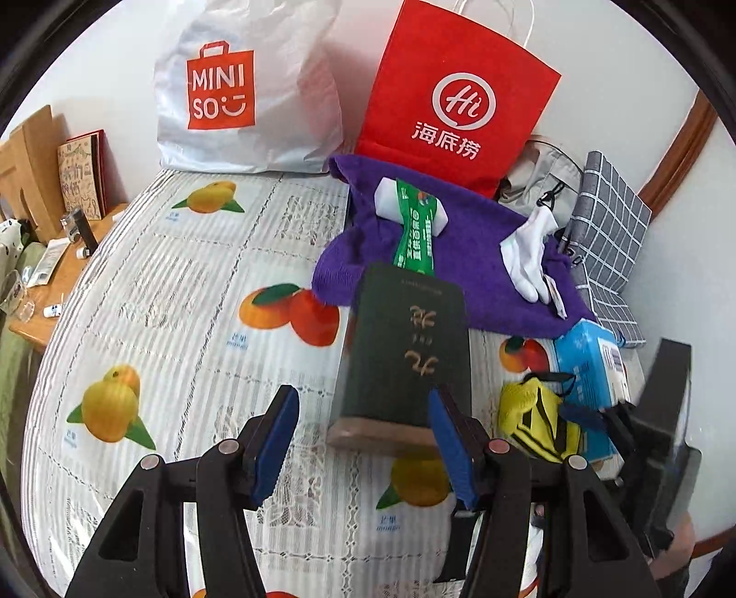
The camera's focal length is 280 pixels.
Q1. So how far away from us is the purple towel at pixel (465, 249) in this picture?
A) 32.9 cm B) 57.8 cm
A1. A

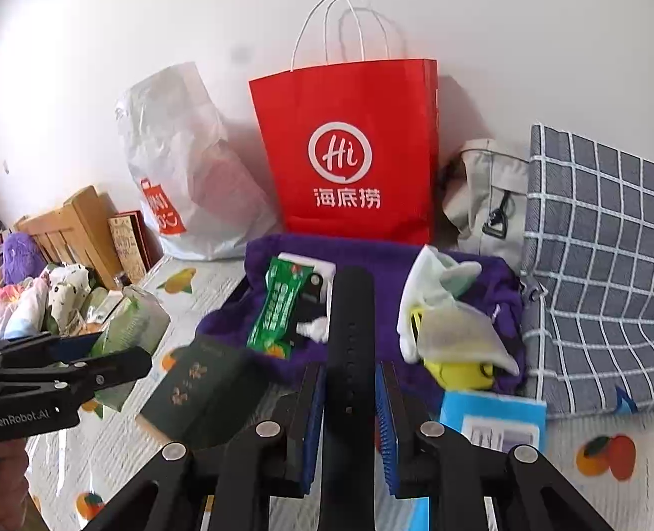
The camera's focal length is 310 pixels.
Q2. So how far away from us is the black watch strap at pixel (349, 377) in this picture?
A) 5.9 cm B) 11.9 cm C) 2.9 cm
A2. B

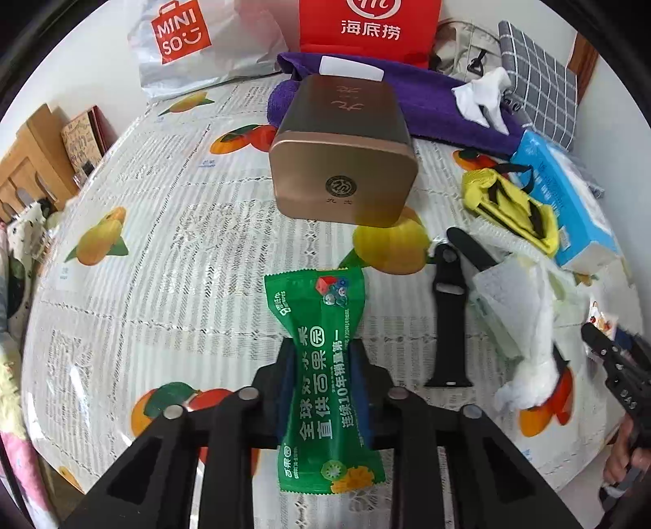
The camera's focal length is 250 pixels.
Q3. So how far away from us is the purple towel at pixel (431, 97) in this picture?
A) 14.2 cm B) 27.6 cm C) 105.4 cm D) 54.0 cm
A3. B

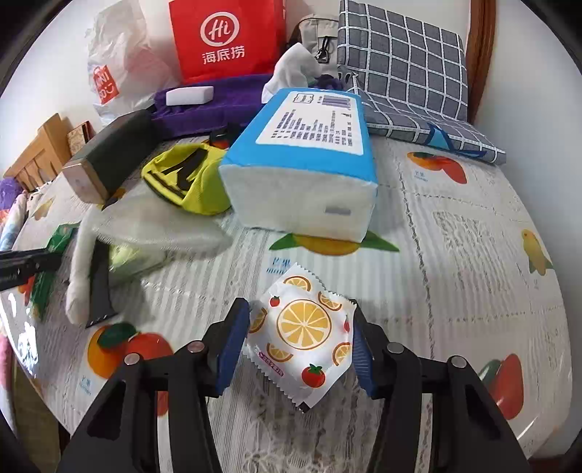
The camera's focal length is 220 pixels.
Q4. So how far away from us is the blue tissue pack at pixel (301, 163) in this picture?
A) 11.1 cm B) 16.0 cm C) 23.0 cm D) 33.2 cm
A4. A

